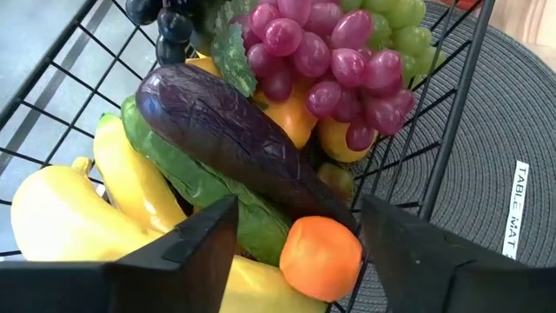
Q1. If the photo is flipped horizontally, on which side of the eggplant would the orange mango appear: left or right?
(1) left
(2) right
A1. (1)

Q2. Which appears later when sweeping across the photo from left to right, the green cucumber or the orange mango?
(1) the orange mango
(2) the green cucumber
A2. (1)

Q3. If a loop walks image rows from top to bottom, which of the orange mango or the eggplant does it hit last?
(1) the eggplant
(2) the orange mango
A3. (2)

